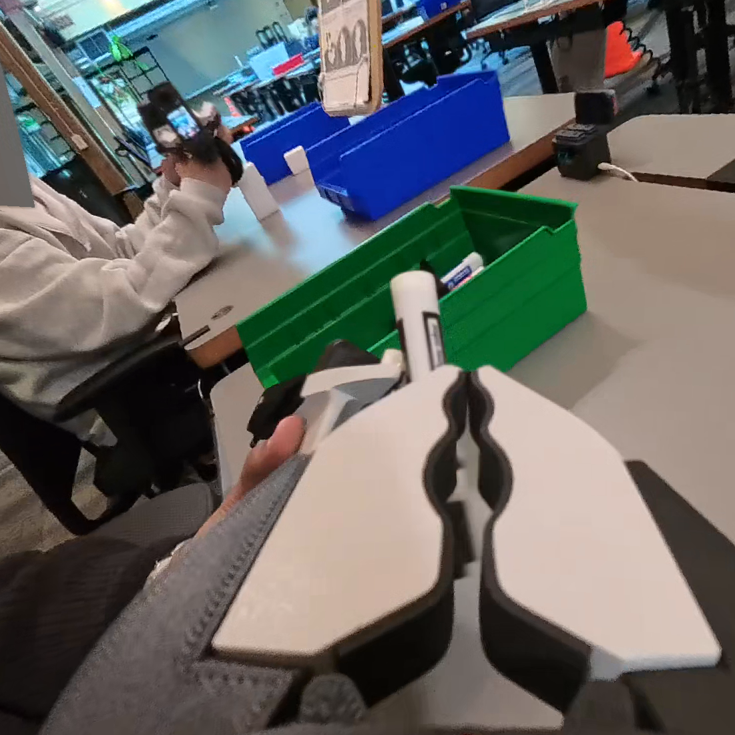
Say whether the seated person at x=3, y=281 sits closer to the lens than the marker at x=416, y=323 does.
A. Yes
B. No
B. No
